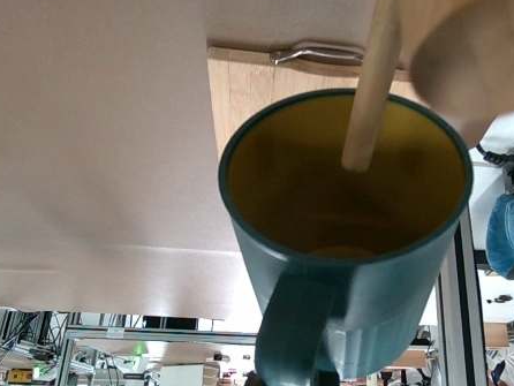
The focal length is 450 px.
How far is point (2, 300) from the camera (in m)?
1.425
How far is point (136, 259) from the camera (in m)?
1.041
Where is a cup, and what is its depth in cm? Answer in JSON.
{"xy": [352, 297], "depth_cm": 13.1}
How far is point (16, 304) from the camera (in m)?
1.494
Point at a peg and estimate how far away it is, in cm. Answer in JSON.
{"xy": [370, 67], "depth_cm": 11.9}
